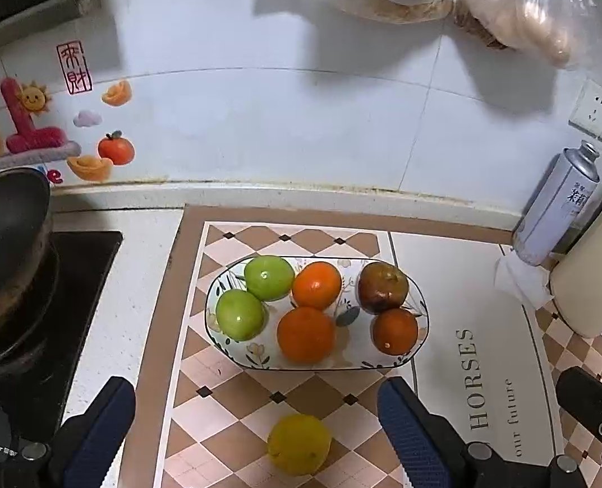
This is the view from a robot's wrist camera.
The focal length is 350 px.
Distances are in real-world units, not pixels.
Pixel 329,70 and pixel 449,66 sit about 159mm from each other.
Pixel 475,169 and pixel 405,14 sit about 292mm from each other.
Pixel 495,198 and pixel 184,213 sit about 537mm from each other.
Pixel 405,14 appears at a camera distance of 293mm.
In this image, the depth of pixel 329,70 is roughly 391mm.
As for pixel 244,138 and pixel 495,198, the farther away is pixel 495,198.
From the lens, pixel 449,66 is about 376mm away.
